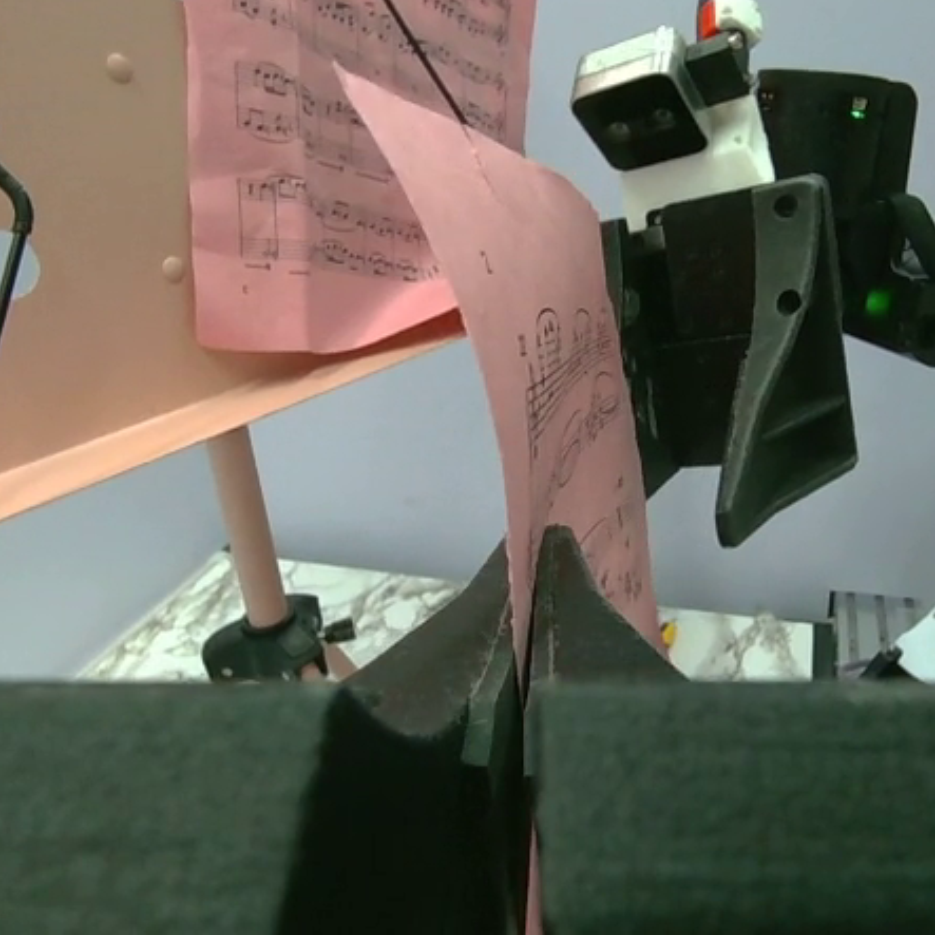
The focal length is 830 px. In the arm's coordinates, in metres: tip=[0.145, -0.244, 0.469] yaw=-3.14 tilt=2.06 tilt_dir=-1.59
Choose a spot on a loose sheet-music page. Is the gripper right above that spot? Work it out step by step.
Loose sheet-music page: pixel (573, 408)
Where the gripper would land: (541, 543)
Error right in the image ≈ 0.007 m
Error up in the image ≈ 0.001 m
Image right, in the arm's axes = (cos(yaw), sin(yaw)) = (cos(-3.14), sin(-3.14)) = (-1.000, -0.002)
Image up, in the arm's axes = (-sin(yaw), cos(yaw)) = (0.002, -1.000)
Move = error right × image right + error up × image up = 0.007 × (-1.000, -0.002) + 0.001 × (0.002, -1.000) = (-0.007, -0.001) m
Target = tip + move = (0.145, -0.244) + (-0.007, -0.001) = (0.138, -0.245) m
Length of the move = √((-0.007)² + (-0.001)²) = 0.007 m
Lined up (within 0.02 m)? 0.007 < 0.02, so yes
